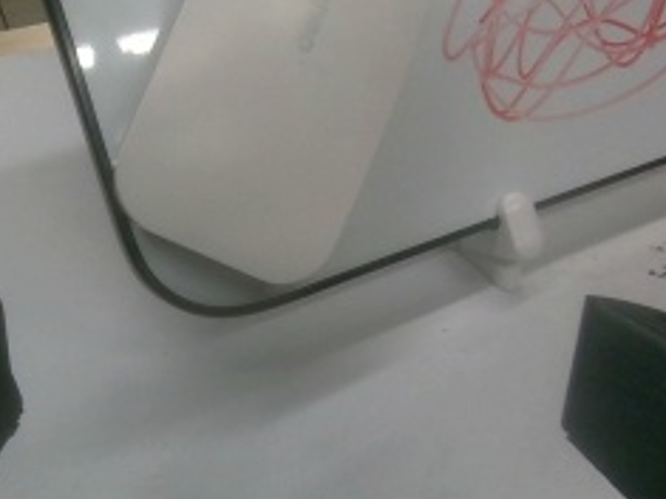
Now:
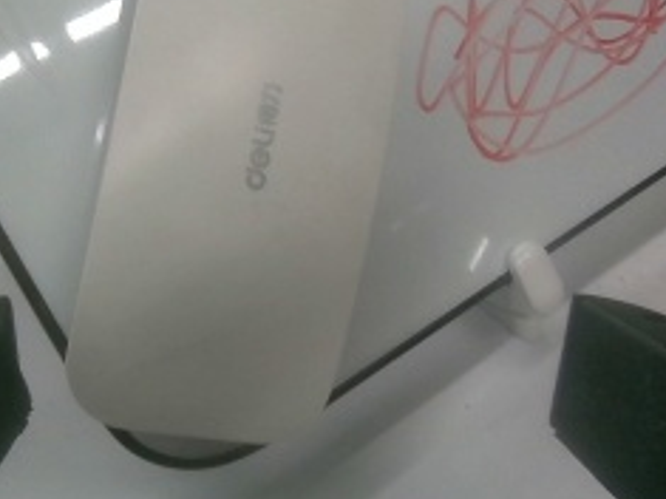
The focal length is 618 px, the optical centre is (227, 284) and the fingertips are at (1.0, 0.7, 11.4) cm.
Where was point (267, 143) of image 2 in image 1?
[319, 15]
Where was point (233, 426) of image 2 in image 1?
[243, 250]
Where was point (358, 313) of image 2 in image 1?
[358, 207]
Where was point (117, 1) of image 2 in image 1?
out of view
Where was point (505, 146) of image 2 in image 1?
[511, 107]
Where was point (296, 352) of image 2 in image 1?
[305, 200]
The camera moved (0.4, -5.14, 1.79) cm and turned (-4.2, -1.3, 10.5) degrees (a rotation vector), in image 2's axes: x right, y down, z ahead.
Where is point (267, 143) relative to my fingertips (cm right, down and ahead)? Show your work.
Same point in image 1: (319, 15)
Lens distortion: small
Corrected for the turn = (319, 15) rotated by (4.2, 1.3, -10.5) degrees = (280, -56)
Parallax in y = -56 - 143 = -199 px
Pixels from centre = -56 - 284 = -340 px
Depth = (focal length × move down - pixels from centre × move ahead) / parallax = (618 × (-5.14) - (-340) × 1.79) / (-199) = (-3176.52 - (-608.6)) / (-199) = -2567.92 / (-199) = 12.9 cm
Right of the camera = (x - centre x) × depth / focal length = (267 - 227) × 12.9 / 618 = 0.8 cm
Down from the camera = (y - centre y) × depth / focal length = (143 - 284) × 12.9 / 618 = -2.9 cm
Offset = (right, down, depth) - fingertips = (0.8, -2.9, 12.9) - (1.0, 0.7, 11.4) = (-0.2, -3.6, 1.5) cm
Would closing now pinch that exact spot? no
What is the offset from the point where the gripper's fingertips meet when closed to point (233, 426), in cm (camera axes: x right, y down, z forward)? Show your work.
Same point in image 1: (243, 250)
Lens distortion: small
Corrected for the turn = (243, 250) rotated by (4.2, 1.3, -10.5) degrees = (246, 201)
Parallax in y = 201 - 426 = -225 px
Pixels from centre = 201 - 284 = -83 px
Depth = (focal length × move down - pixels from centre × move ahead) / parallax = (618 × (-5.14) - (-83) × 1.79) / (-225) = (-3176.52 - (-148.57)) / (-225) = -3027.95 / (-225) = 13.5 cm
Right of the camera = (x - centre x) × depth / focal length = (233 - 227) × 13.5 / 618 = 0.1 cm
Down from the camera = (y - centre y) × depth / focal length = (426 - 284) × 13.5 / 618 = 3.1 cm
Offset = (right, down, depth) - fingertips = (0.1, 3.1, 13.5) - (1.0, 0.7, 11.4) = (-0.9, 2.4, 2.1) cm
Would closing now pinch that exact spot? no
